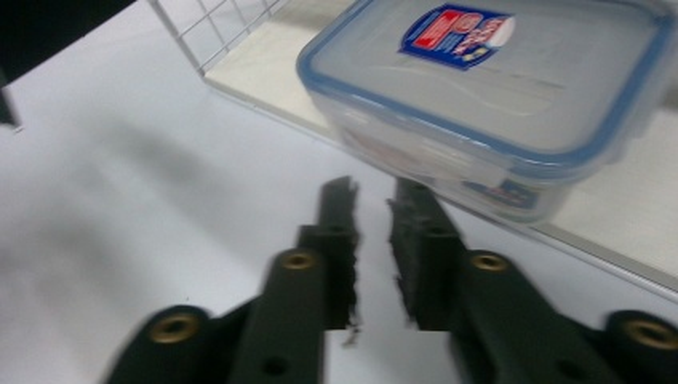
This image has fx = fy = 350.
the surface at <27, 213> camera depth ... 9 inches.
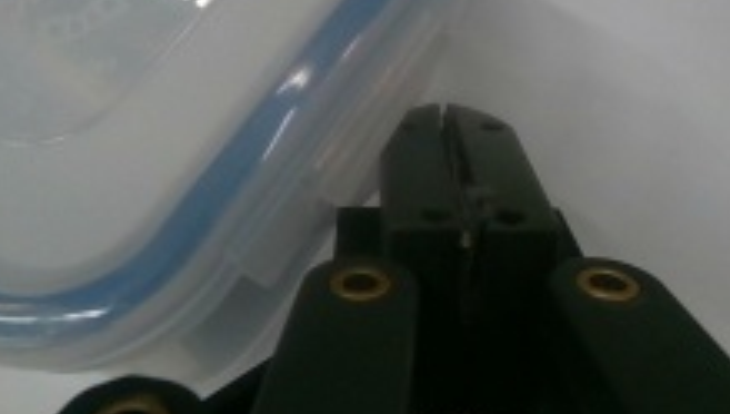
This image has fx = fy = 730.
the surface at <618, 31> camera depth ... 6 inches.
